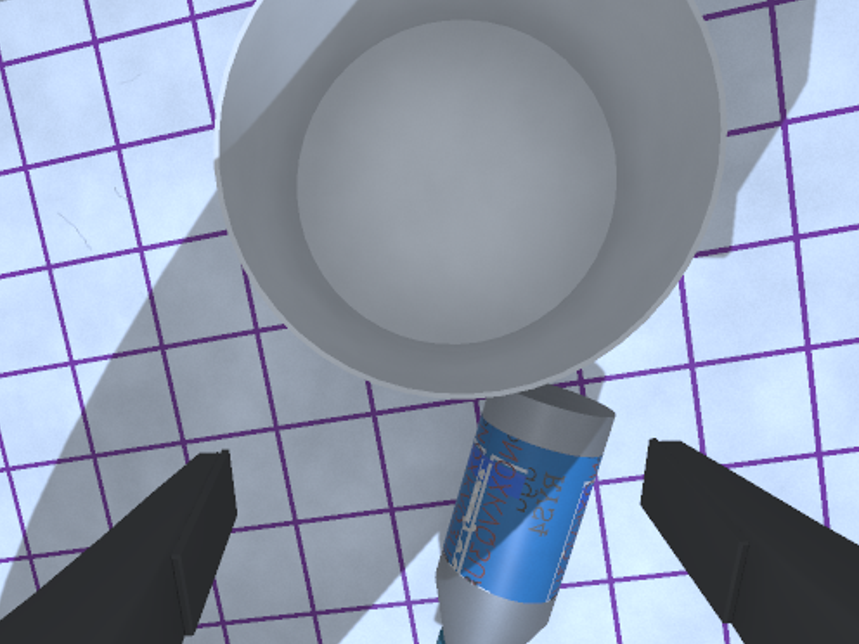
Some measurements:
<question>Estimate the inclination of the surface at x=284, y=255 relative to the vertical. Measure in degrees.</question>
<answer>2</answer>
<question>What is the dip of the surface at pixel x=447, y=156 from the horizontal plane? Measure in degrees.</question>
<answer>0</answer>
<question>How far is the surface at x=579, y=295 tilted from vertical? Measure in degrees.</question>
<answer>4</answer>
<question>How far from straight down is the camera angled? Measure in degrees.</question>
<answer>6</answer>
